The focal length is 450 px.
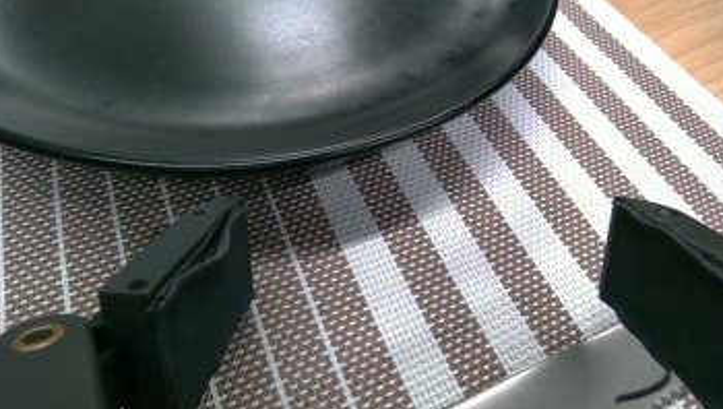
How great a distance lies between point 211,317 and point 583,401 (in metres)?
0.082

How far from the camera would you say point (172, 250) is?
7.3cm

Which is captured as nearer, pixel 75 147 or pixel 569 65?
pixel 75 147

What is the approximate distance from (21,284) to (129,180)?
0.034m

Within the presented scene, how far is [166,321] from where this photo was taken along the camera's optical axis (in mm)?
63

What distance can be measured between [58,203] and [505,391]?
0.120 m

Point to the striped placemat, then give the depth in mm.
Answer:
(447, 217), 123 mm

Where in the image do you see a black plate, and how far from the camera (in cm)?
(238,42), 14.8 cm

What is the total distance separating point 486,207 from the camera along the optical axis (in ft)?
0.412

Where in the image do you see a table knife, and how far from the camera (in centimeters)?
(529, 403), 9.7 centimeters

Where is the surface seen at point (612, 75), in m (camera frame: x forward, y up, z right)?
(0.160, 0.048, 0.093)

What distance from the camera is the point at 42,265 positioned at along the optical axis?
111 mm

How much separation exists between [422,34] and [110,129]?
10.1 cm

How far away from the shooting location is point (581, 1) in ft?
0.605

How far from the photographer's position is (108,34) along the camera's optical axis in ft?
0.473

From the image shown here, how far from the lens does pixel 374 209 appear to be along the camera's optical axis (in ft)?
0.405

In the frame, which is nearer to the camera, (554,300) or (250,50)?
(554,300)

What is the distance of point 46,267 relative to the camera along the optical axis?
0.111 meters

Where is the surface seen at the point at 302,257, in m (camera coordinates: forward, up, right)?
(0.115, -0.013, -0.015)
